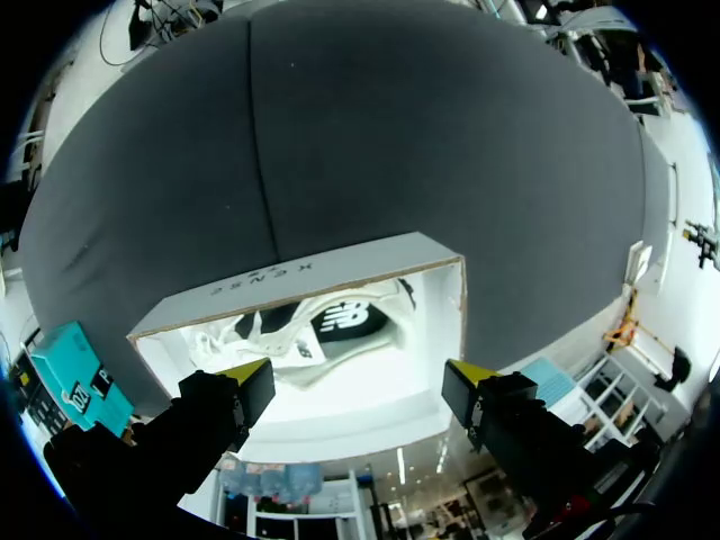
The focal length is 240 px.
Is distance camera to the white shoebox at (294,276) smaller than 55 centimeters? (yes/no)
yes
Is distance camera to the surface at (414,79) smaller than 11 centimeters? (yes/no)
no
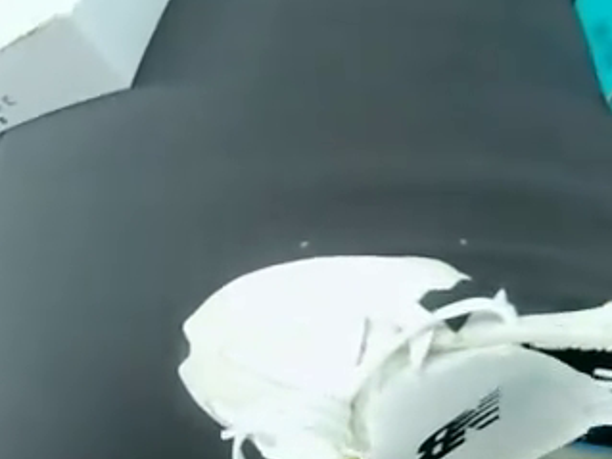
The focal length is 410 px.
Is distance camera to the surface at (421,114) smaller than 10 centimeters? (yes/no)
no
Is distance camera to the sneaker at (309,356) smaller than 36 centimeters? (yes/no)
yes
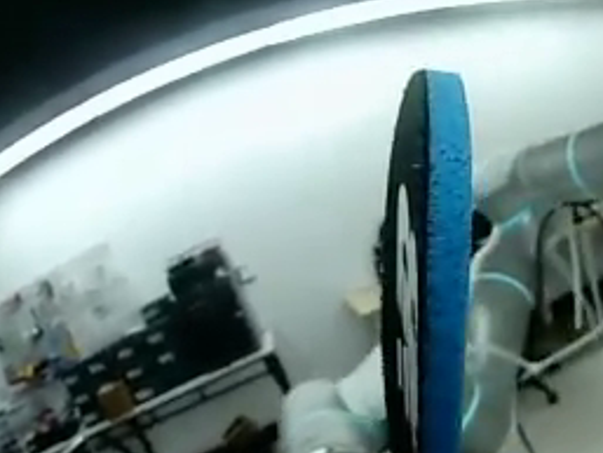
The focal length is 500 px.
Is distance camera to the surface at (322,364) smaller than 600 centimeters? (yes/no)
yes
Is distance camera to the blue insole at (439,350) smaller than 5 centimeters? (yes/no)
no
